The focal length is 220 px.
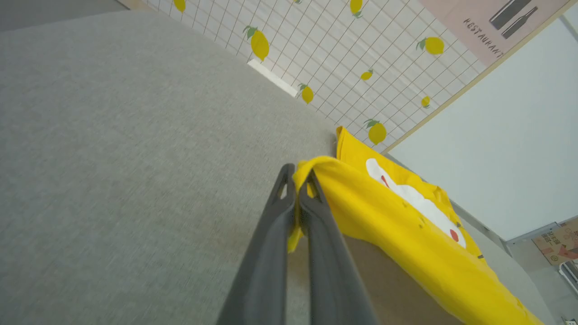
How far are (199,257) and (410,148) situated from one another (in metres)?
1.21

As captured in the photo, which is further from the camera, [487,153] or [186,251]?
[487,153]

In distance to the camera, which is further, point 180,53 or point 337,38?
point 337,38

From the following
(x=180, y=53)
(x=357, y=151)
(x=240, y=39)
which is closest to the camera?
(x=180, y=53)

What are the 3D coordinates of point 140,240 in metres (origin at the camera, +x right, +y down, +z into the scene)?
(-0.101, 0.059, 0.146)

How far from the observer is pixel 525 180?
1.09m

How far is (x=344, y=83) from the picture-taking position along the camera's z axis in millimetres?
839

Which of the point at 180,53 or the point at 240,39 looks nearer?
the point at 180,53

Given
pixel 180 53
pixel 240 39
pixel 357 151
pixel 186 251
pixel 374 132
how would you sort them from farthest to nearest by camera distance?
pixel 374 132
pixel 240 39
pixel 357 151
pixel 180 53
pixel 186 251

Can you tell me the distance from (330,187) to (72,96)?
231 millimetres

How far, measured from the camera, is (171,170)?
18.6cm

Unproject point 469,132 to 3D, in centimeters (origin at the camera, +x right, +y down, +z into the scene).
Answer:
(85.3, -10.2, 101.5)

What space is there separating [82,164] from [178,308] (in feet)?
0.40

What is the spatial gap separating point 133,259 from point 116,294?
2.1 cm

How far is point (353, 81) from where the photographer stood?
82.6cm

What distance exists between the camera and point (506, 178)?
110.7cm

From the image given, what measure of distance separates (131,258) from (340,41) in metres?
0.82

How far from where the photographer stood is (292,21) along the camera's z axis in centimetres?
75.2

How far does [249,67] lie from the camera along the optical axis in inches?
15.02

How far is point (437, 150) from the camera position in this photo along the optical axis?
1115 millimetres

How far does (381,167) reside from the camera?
38.1 centimetres

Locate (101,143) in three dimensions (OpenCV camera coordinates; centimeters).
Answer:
(-15.0, -0.9, 17.1)

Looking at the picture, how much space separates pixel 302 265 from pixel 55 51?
31.4 cm
